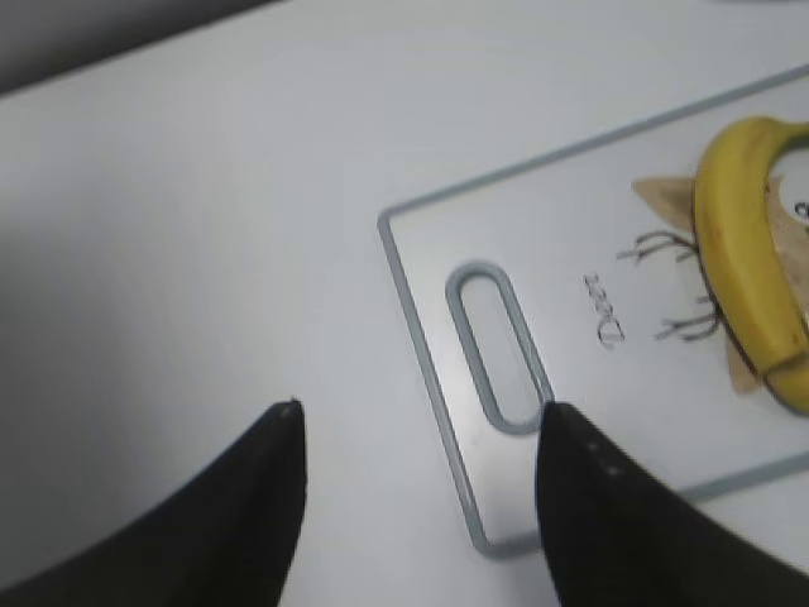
Suppose you drive the end effector forward by 16 centimeters. Would you still come up short of the banana? True or false? true
gripper to the banana: go left or go right? right
